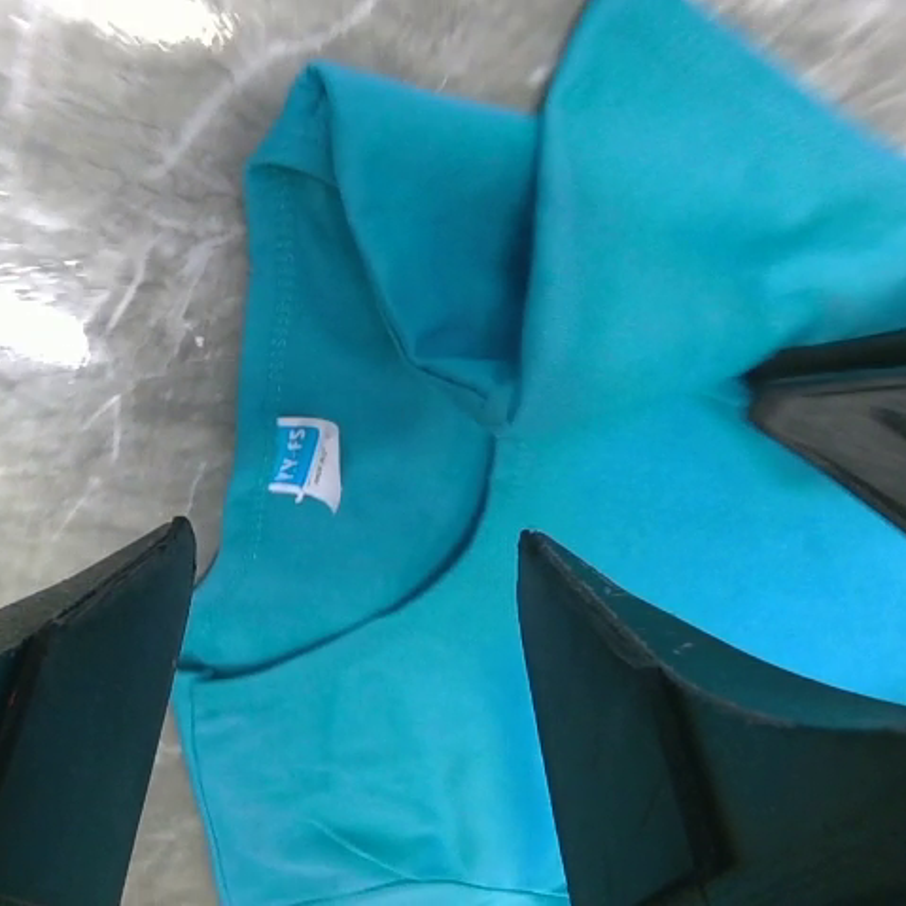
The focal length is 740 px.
Operator question: is the small white label seen at (307, 441) on the right of the gripper? (Y/N)

N

Tool tip moves 11 cm along its heading. Still short of the small white label seen at (307, 441) afterwards? (Y/N)

N

